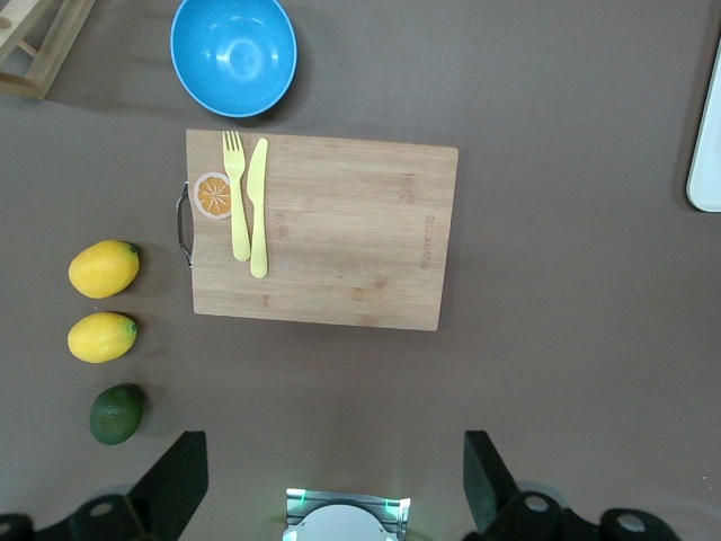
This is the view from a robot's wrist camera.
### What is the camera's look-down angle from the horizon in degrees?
75

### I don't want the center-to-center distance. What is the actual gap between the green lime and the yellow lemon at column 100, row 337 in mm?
51

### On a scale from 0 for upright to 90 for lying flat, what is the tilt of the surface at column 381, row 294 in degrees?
88

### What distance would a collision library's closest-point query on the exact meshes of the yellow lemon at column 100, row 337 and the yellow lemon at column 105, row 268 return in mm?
26

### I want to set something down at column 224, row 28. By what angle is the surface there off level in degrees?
22

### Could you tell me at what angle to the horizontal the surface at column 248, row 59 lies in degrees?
2

